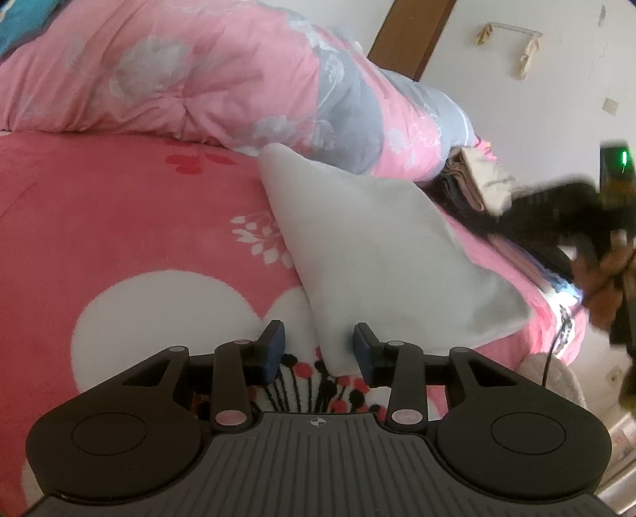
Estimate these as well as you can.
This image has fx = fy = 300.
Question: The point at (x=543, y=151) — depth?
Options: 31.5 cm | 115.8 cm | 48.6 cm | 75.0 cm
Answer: 115.8 cm

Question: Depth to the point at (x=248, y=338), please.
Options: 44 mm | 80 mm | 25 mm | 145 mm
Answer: 145 mm

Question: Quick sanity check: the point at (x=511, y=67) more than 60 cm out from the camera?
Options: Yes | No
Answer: Yes

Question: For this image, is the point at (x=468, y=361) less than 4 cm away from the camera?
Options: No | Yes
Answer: No

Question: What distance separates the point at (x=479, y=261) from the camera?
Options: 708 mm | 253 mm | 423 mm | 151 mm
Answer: 423 mm

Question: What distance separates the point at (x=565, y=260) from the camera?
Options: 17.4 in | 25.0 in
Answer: 17.4 in

